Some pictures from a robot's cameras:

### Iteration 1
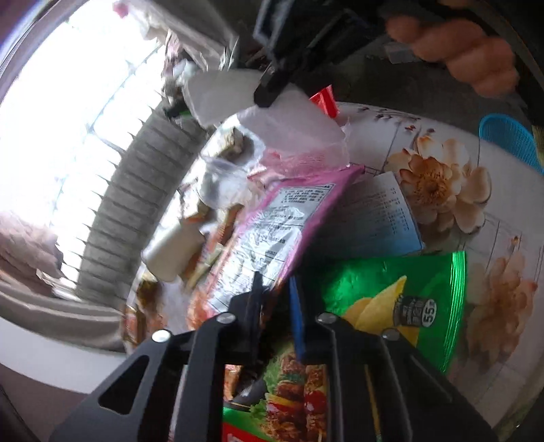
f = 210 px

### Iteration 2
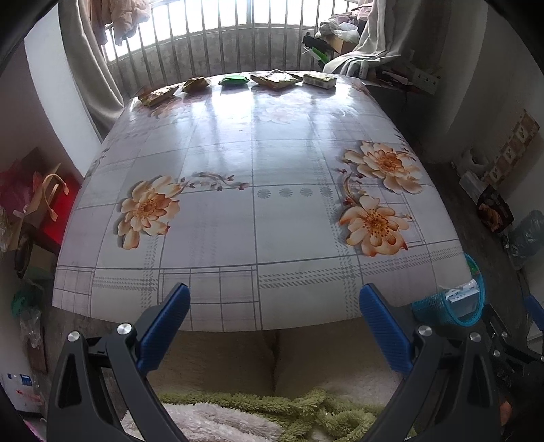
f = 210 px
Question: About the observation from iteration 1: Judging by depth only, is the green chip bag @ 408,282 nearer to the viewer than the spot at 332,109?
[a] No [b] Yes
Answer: b

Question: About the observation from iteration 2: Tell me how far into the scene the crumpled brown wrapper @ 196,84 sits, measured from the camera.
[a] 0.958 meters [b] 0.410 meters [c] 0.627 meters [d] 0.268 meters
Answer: b

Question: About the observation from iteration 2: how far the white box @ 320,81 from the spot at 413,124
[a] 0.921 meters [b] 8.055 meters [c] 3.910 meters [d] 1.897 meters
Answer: a

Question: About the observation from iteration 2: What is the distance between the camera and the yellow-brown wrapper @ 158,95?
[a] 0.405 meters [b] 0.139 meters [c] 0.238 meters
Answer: a

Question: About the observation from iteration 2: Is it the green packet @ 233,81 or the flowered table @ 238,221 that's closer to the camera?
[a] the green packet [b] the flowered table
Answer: b

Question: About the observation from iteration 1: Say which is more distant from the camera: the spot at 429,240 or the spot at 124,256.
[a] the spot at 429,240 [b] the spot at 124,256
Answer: b

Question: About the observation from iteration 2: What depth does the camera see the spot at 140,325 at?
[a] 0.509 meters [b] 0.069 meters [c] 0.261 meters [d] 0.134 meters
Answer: b

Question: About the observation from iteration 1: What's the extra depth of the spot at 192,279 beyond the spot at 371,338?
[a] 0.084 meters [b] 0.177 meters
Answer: b

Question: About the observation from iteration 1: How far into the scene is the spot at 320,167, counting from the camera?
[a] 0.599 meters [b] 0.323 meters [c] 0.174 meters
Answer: c

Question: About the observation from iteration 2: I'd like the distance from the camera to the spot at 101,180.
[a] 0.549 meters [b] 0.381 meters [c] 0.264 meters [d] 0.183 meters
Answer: c

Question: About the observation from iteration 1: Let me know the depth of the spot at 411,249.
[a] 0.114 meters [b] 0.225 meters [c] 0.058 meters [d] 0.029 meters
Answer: a

